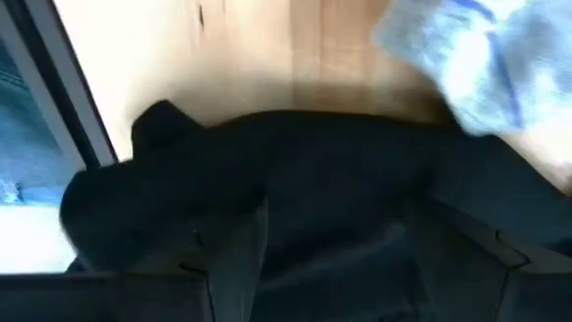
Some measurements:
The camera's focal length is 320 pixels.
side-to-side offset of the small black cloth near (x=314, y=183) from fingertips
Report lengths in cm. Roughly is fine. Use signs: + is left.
+1
